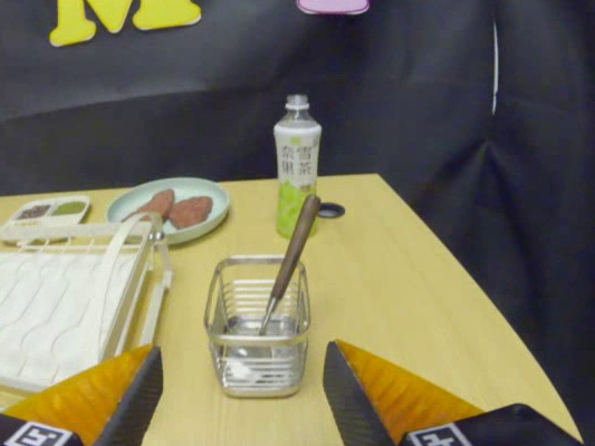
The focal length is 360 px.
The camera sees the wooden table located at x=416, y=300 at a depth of 38.3 cm.
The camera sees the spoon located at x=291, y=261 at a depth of 27.9 cm.
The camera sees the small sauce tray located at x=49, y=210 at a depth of 55.8 cm.
